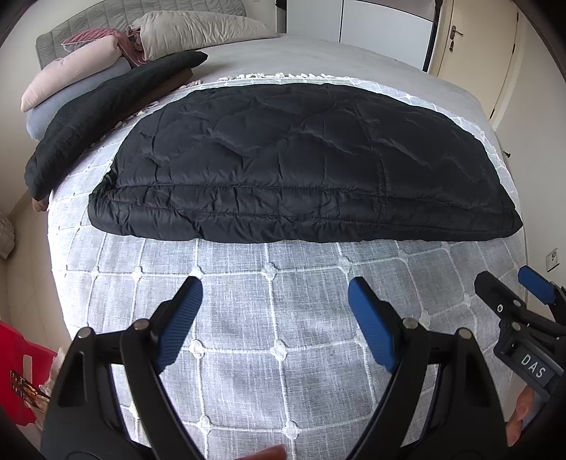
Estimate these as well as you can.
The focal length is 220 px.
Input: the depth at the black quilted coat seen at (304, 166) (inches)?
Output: 7.0
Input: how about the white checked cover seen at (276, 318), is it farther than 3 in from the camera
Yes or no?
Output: yes
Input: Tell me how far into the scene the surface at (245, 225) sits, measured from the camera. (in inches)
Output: 7.4
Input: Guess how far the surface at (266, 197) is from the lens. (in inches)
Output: 7.1
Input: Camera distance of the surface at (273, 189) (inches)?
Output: 7.1
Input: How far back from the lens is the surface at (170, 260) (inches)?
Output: 8.2
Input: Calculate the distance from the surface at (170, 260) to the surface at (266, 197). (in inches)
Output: 4.8
